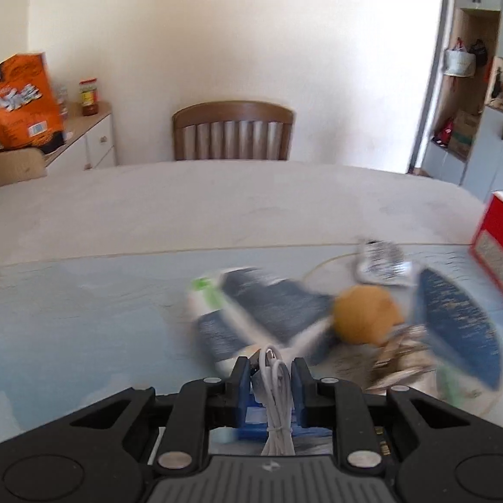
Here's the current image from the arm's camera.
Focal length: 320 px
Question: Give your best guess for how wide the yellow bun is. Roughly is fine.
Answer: 2 inches wide.

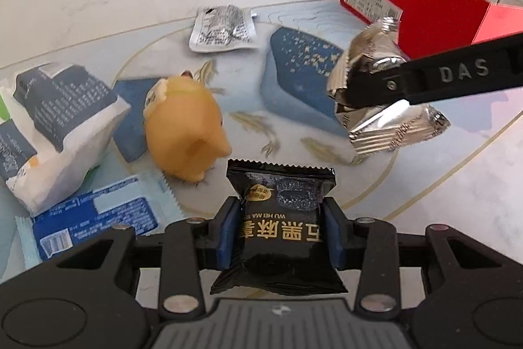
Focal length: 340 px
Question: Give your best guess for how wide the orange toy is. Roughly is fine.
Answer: 2 inches wide.

